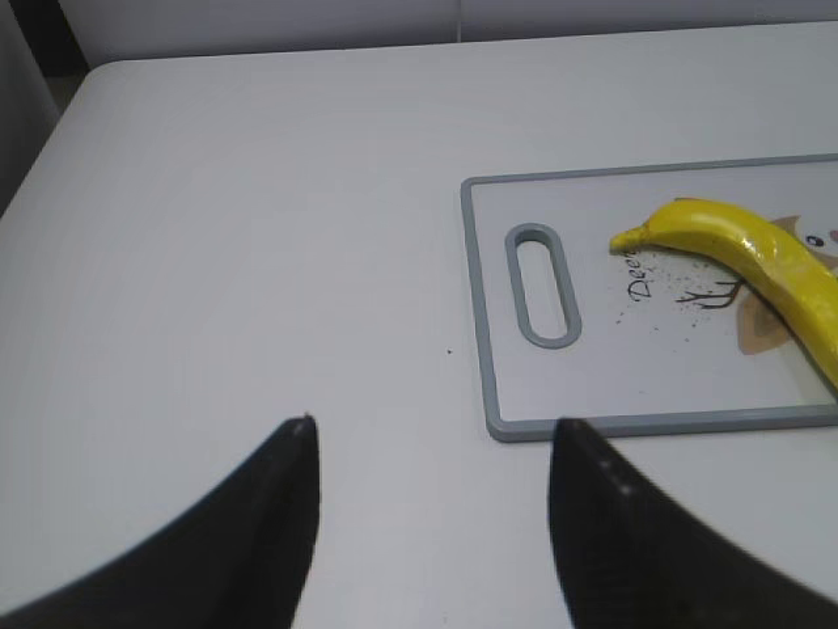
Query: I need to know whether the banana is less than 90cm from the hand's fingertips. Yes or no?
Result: Yes
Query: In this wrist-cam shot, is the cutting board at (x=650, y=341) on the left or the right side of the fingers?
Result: Right
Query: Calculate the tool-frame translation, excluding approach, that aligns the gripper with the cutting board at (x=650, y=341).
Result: Right 13.8cm; down 9.5cm
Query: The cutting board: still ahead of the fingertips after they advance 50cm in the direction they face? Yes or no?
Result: No
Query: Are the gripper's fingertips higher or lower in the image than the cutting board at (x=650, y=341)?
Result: Lower
